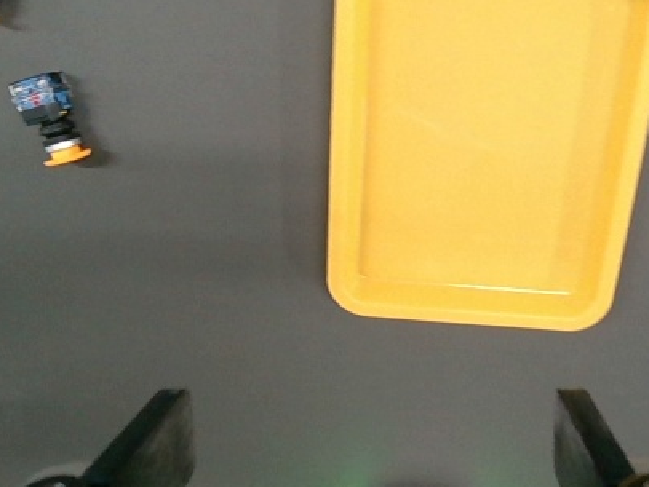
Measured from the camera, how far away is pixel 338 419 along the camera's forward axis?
68.3 centimetres

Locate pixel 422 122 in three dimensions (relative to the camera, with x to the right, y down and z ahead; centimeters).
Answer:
(8.7, -10.8, 53.6)

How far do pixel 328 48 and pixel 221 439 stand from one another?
0.442 m

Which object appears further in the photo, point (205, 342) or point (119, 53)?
point (205, 342)

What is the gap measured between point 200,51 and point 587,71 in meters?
0.335

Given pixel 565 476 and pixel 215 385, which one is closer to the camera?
pixel 565 476

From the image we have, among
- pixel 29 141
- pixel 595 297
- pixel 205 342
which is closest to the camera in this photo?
pixel 595 297

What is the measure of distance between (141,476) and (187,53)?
1.549 feet

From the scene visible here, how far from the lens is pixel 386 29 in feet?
1.667

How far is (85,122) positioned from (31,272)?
6.84 inches

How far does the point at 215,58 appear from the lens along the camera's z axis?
1.785ft

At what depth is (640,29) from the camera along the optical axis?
1.529 ft

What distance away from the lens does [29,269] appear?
2.164 ft

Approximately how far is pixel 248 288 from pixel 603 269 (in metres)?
0.341

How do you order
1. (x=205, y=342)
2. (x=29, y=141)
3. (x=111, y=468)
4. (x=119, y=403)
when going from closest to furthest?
(x=111, y=468), (x=29, y=141), (x=205, y=342), (x=119, y=403)

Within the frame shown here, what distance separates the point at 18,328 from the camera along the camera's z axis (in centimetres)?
69.1

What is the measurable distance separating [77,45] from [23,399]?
39.8 cm

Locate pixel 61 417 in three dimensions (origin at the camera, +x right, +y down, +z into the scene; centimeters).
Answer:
(-28.5, 18.9, 73.2)

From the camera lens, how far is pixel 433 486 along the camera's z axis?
0.703 metres

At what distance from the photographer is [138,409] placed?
71.4 centimetres

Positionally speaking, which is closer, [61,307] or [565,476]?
[565,476]

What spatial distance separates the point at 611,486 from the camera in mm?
110

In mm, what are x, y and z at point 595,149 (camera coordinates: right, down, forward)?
(241, -83, 522)
